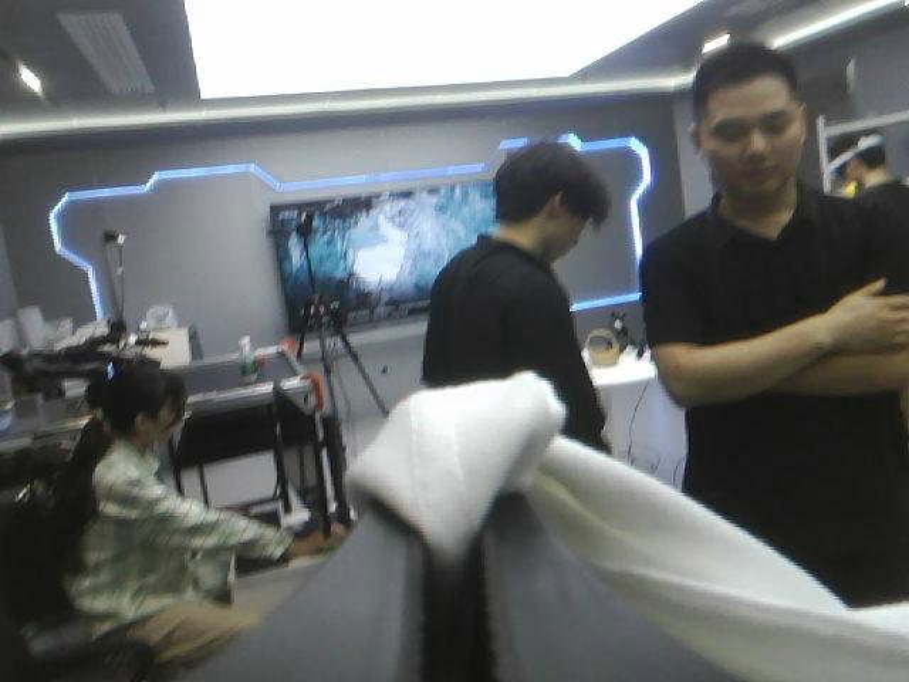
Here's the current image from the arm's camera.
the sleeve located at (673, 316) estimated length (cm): 13
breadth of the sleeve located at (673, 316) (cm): 8
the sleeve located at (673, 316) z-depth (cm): 95
